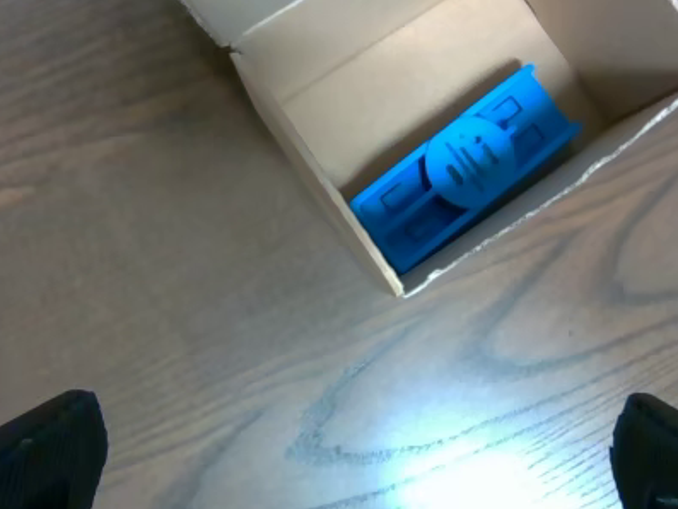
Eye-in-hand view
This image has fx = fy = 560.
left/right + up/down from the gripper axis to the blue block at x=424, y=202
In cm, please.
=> right: 4.1 cm, down: 5.7 cm
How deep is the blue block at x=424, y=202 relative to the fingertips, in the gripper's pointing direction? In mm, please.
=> around 227 mm
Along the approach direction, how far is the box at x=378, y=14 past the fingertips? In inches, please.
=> around 10.9 in
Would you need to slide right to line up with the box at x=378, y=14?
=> yes
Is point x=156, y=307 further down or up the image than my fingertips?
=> up
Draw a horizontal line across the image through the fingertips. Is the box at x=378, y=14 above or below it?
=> above
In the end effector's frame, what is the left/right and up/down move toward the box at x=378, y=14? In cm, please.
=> right: 1.4 cm, up: 4.1 cm
